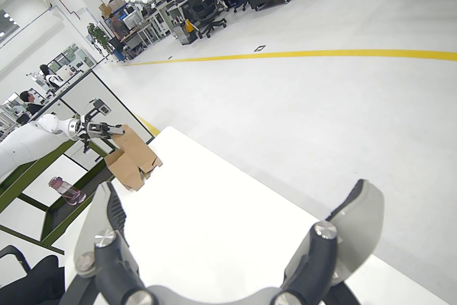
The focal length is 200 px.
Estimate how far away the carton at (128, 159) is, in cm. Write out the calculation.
True size ~ 14.7 cm
Edges: (113, 174), (145, 143)
Size in pixels = sqrt((145 - 113)**2 + (174 - 143)**2) = 45 px
Depth = focal length * true size / size in pixels = 200 * 14.7 / 45 = 65.3 cm
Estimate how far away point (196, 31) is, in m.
3.343
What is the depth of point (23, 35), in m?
4.386
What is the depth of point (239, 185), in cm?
47.2
